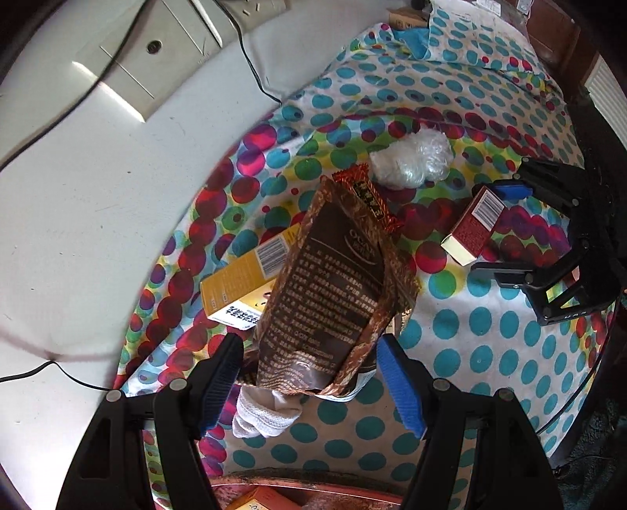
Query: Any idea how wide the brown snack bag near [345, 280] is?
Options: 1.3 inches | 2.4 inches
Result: 2.4 inches
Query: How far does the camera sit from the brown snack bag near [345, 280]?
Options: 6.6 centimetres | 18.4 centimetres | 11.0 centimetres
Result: 11.0 centimetres
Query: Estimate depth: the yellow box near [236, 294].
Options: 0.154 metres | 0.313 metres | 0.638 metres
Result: 0.154 metres
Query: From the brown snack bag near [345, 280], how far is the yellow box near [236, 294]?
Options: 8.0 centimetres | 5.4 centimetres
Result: 8.0 centimetres
